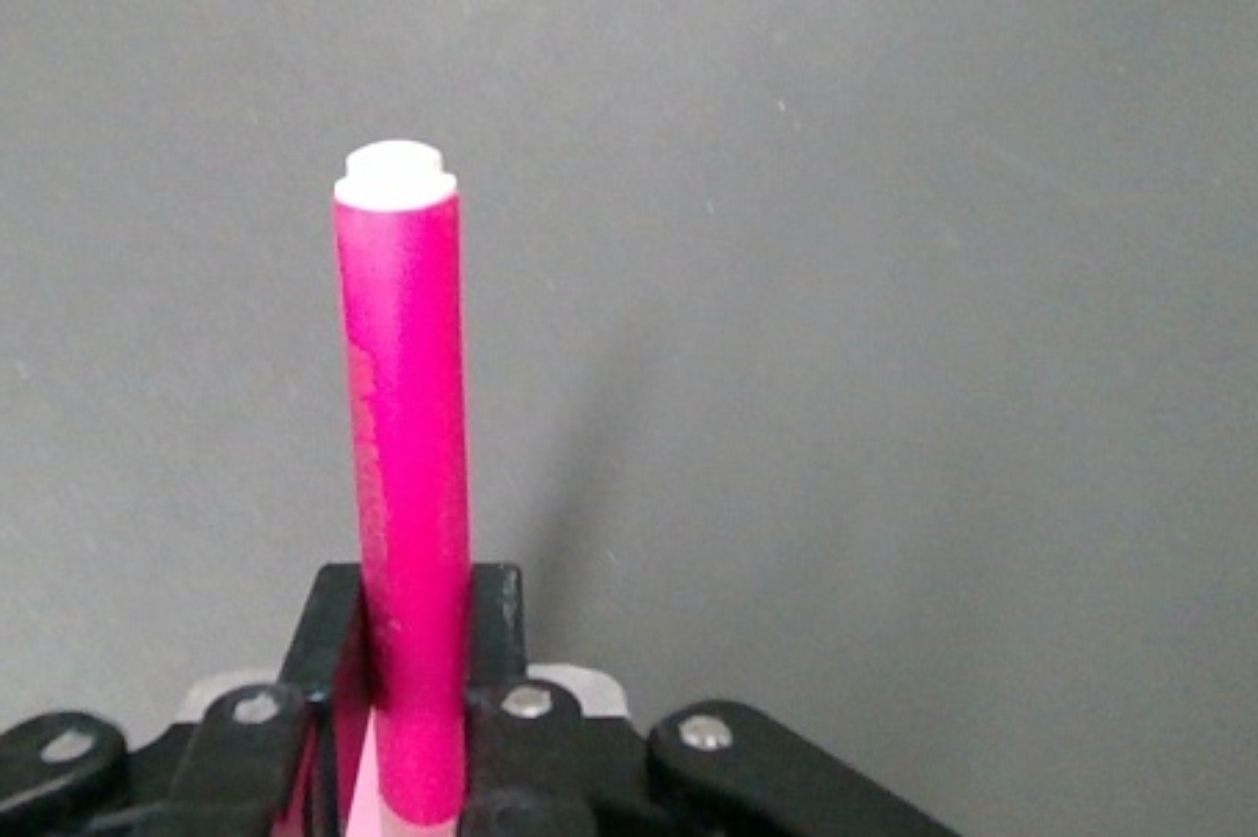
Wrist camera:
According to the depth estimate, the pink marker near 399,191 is 121 mm from the camera.
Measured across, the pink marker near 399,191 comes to 14 mm.
